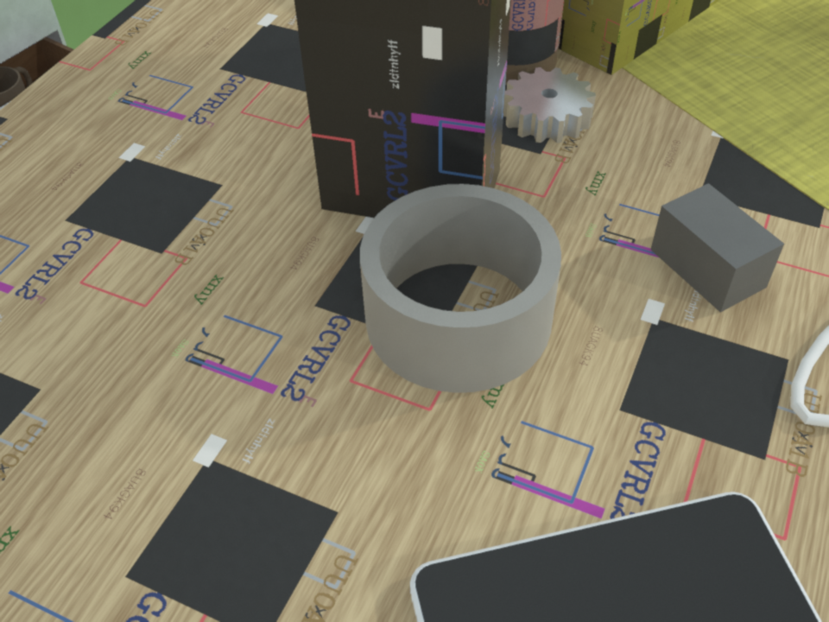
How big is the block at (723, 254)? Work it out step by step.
Physical size: about 6.7 cm
Edges: (662, 205), (765, 288)
Size in the image = sqrt((765 - 662)^2 + (288 - 205)^2) = 132 px
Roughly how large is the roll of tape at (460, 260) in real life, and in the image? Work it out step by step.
Physical size: about 10.5 cm
Edges: (460, 184), (460, 392)
Size in the image = 392 - 184 = 208 px
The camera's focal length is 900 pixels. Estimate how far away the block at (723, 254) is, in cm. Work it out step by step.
Depth = focal length * physical size / size in the image = 900 * 6.7 / 132 = 45.7 cm
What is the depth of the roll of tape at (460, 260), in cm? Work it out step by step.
Depth = focal length * physical size / size in the image = 900 * 10.5 / 208 = 45.4 cm
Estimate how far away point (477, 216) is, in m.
0.455
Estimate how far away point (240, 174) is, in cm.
53.5
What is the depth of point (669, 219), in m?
0.462
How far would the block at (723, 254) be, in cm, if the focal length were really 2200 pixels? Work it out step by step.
Depth = focal length * physical size / size in the image = 2200 * 6.7 / 132 = 111.7 cm
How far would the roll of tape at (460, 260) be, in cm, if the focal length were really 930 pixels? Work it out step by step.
Depth = focal length * physical size / size in the image = 930 * 10.5 / 208 = 46.9 cm
